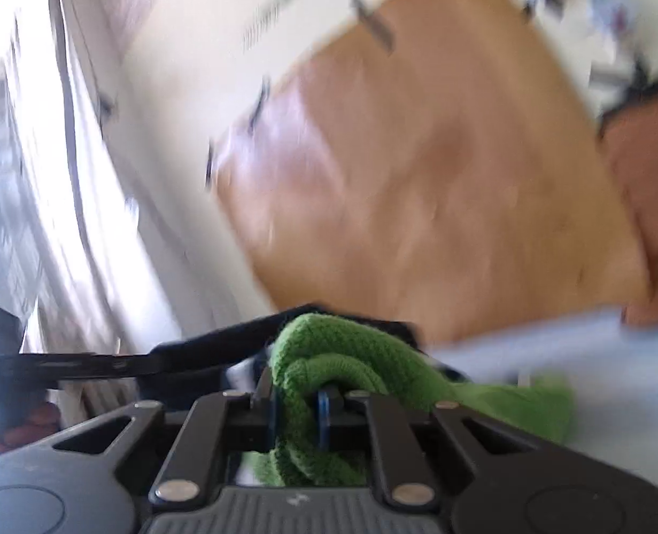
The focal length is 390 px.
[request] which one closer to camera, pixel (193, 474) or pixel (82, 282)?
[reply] Pixel (193, 474)
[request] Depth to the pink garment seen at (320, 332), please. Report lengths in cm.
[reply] Not found
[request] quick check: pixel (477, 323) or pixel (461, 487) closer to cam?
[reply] Pixel (461, 487)
